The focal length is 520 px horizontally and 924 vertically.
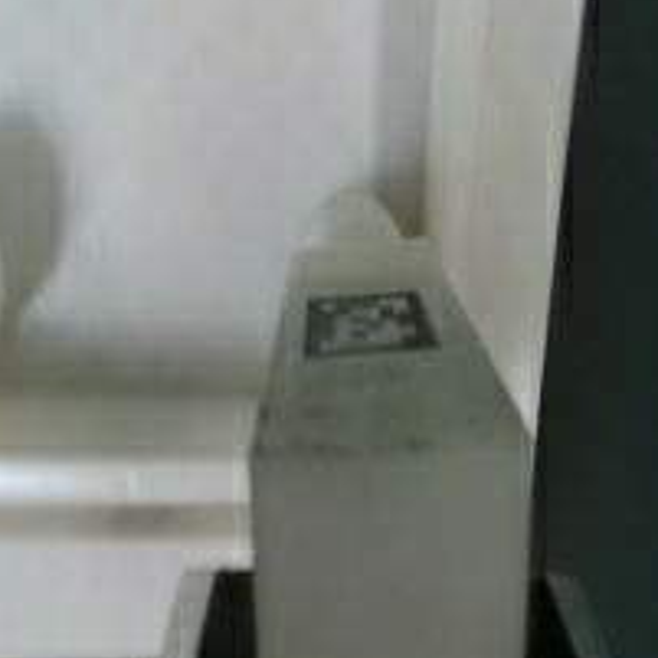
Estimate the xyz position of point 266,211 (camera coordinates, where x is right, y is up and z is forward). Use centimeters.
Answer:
(-1.7, 1.8, 14.4)

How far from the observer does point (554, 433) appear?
0.525ft

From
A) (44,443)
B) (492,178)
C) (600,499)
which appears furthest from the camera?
(600,499)

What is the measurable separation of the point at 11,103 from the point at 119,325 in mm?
42

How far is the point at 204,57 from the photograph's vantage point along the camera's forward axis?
0.450ft

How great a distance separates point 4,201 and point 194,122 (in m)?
0.053

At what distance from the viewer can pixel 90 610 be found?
13.8 cm

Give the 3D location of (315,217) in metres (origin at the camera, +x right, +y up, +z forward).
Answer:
(-0.004, 0.017, 0.144)

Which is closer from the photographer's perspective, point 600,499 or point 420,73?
point 420,73

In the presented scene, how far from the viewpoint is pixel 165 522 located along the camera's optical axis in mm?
134

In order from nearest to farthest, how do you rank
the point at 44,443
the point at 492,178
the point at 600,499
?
the point at 492,178 < the point at 44,443 < the point at 600,499

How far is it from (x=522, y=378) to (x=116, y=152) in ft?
0.363

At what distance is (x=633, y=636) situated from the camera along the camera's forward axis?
0.175 metres

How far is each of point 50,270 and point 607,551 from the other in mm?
178

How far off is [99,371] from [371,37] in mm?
93

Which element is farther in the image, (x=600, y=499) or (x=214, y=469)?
(x=600, y=499)

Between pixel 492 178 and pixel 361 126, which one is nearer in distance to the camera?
pixel 492 178

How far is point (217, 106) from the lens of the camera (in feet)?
0.457

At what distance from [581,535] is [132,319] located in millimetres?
145

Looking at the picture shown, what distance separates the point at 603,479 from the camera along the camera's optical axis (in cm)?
16.4

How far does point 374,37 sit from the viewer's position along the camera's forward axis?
0.137 metres

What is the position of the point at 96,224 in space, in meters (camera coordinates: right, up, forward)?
(-0.064, 0.016, 0.144)

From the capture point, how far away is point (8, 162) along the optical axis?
141 mm
